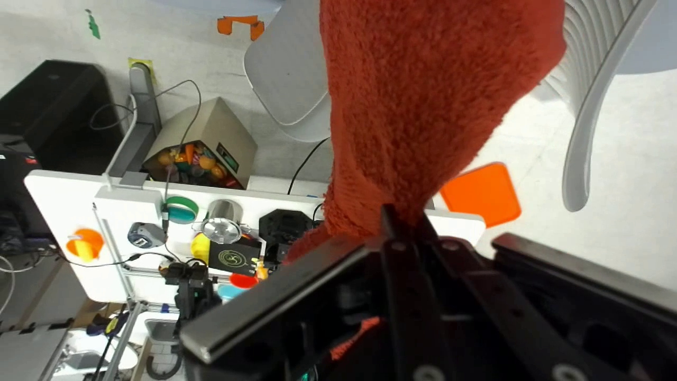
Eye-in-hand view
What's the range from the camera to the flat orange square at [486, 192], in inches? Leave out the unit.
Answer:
67.6
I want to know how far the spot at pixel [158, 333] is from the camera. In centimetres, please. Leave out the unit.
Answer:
156.6
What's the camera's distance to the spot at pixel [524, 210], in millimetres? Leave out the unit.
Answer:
1814
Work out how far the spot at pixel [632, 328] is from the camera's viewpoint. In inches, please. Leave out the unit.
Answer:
3.7
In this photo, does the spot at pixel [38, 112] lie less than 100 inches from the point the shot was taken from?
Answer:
Yes
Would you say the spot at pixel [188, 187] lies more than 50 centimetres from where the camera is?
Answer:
Yes
